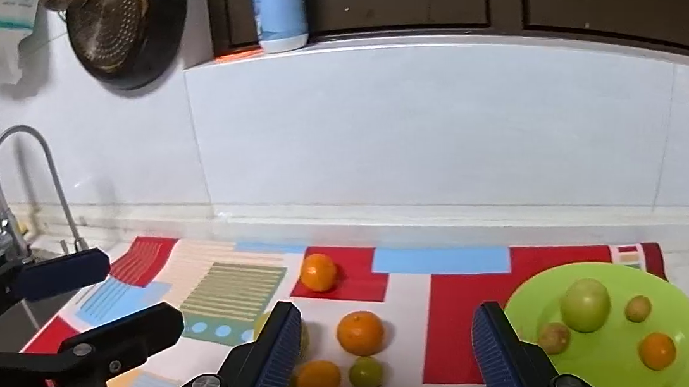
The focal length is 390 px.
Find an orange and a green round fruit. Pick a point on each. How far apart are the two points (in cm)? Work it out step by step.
Orange: at (361, 329), depth ≈ 32.1 cm
Green round fruit: at (586, 304), depth ≈ 30.9 cm
Offset in the image plane ≈ 20.1 cm
Depth offset = 32.1 − 30.9 = 1.2 cm
Straight-line distance = √(offset in the image plane² + depth offset²) = √(20.1² + 1.2²) = 20.1 cm
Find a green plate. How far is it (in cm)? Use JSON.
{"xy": [603, 358], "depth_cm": 28.8}
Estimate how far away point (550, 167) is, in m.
0.42
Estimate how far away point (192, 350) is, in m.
0.34
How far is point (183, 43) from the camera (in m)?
0.41
